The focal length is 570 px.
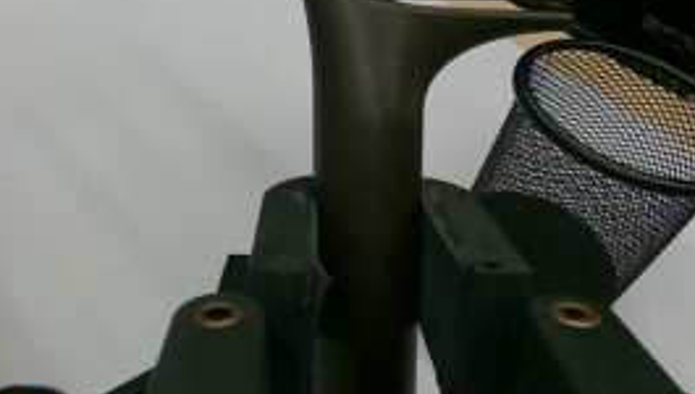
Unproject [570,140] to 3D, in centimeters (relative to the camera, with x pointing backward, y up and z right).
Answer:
(-19.5, 1.9, 7.5)

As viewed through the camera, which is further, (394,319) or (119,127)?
(119,127)

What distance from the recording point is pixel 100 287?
0.762 feet

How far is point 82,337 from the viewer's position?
0.22m

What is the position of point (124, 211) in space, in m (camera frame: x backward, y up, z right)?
(-0.261, -0.007, -0.104)

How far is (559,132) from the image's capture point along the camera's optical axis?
0.20 m

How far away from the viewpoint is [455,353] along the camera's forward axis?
69 millimetres

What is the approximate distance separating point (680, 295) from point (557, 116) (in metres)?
0.12

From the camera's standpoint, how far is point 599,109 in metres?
0.26

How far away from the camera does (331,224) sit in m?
0.08

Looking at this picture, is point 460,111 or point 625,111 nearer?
point 625,111

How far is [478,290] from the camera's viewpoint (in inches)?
2.57

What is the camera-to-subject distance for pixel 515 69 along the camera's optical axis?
222 millimetres

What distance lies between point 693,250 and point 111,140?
1.030ft

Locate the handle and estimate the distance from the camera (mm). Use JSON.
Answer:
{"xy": [365, 258], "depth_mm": 79}

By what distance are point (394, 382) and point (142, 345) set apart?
0.540 ft

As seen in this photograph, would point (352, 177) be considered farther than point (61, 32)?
No

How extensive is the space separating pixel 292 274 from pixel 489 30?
0.04m
